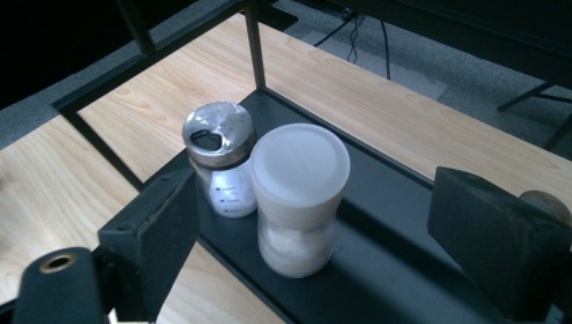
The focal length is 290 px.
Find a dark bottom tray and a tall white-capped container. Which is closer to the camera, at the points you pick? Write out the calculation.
Dark bottom tray: pixel (393, 223), depth ~ 28.0 cm
Tall white-capped container: pixel (297, 196), depth ~ 14.9 cm
Comparison: 14.9 < 28.0
Closer to the camera: tall white-capped container
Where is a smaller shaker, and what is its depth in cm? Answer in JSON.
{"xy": [223, 158], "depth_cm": 20.8}
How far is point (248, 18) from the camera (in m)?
0.303
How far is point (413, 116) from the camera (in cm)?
37.0
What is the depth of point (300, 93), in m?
0.399
